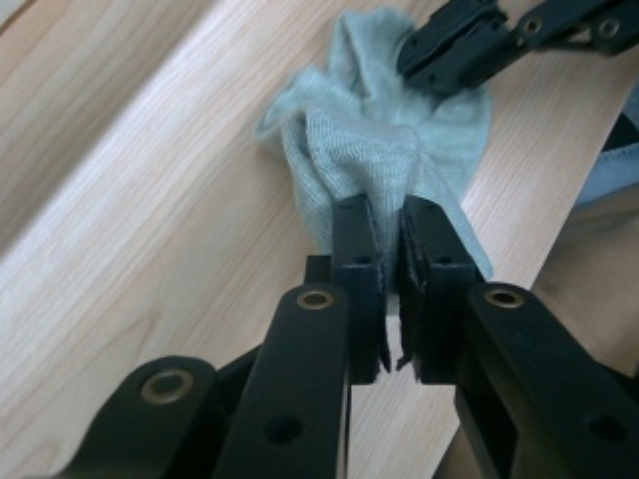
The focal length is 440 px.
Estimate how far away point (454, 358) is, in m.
0.086
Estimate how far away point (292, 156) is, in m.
0.126
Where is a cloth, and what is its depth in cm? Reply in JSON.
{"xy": [384, 142], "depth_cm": 11.0}
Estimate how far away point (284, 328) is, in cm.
6.8
